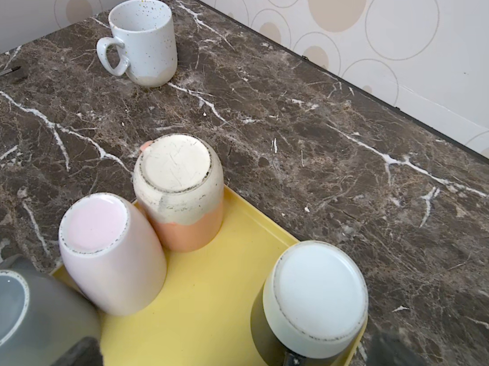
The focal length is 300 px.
- gripper advance to level with the tray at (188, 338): 13 cm
- the tray L/R of the gripper: left
- the dark mug at (315, 291) distance from fingertips: 13 cm
